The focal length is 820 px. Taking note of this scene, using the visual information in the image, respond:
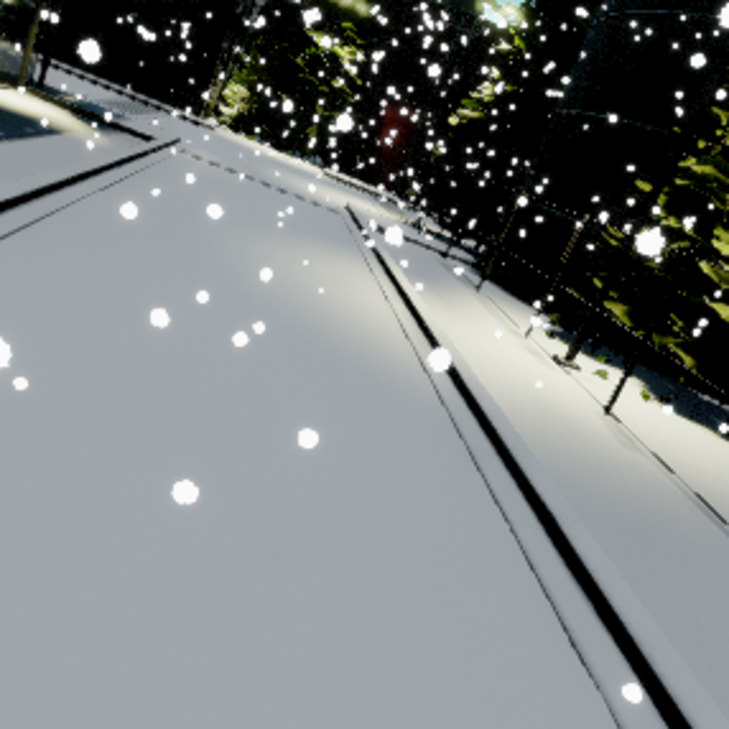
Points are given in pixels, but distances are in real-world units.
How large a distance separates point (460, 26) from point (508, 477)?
4957 cm

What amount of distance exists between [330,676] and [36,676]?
5.77ft

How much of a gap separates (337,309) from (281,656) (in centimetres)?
1079

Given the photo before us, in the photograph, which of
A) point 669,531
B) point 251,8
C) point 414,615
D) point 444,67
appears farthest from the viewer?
point 251,8

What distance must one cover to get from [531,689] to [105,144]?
81.3 ft

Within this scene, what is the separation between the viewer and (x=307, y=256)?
19.7 m

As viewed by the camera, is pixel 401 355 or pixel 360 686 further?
pixel 401 355

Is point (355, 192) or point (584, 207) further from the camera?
point (355, 192)

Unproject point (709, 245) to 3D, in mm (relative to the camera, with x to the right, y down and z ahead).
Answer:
(8100, -2723, 20202)

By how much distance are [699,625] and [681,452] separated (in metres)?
7.15

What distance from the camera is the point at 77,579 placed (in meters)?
4.71

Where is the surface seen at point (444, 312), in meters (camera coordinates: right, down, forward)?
(2.01, -1.28, 21.34)

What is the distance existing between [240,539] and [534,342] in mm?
15156

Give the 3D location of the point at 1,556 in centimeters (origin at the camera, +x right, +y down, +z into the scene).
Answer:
(-215, 114, 461)

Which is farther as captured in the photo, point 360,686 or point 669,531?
point 669,531

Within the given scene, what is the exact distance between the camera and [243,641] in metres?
4.82

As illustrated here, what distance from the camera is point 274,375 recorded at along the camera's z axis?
10034 mm

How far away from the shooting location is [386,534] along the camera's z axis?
7.07 meters

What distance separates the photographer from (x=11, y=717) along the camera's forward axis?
11.7 ft

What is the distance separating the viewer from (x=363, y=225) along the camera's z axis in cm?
2875

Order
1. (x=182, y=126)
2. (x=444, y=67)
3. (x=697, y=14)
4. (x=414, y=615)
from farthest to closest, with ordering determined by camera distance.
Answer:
(x=444, y=67), (x=182, y=126), (x=697, y=14), (x=414, y=615)

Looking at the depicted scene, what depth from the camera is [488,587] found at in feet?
22.6

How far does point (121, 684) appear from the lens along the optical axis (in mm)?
4053
